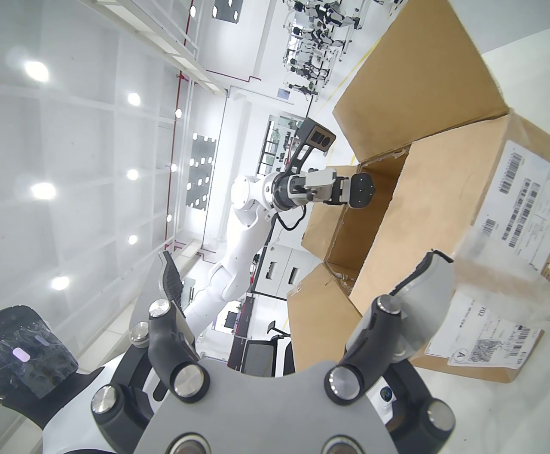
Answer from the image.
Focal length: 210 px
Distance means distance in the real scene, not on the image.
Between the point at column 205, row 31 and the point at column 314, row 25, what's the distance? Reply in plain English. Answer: Measured point to point, the point at column 205, row 31 and the point at column 314, row 25 are 7.9 ft apart.
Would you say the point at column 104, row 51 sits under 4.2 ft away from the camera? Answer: No
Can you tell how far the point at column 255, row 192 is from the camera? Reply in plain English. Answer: Looking through the camera, the point at column 255, row 192 is about 1.4 ft away.
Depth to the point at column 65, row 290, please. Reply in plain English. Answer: The point at column 65, row 290 sits 11.3 ft from the camera.
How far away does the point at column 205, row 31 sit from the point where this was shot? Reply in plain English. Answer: The range from the camera to the point at column 205, row 31 is 13.2 ft.
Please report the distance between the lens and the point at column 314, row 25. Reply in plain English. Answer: The estimated depth of the point at column 314, row 25 from the camera is 10.4 ft.
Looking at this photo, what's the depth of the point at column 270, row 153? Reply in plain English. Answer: The range from the camera to the point at column 270, row 153 is 16.0 ft.
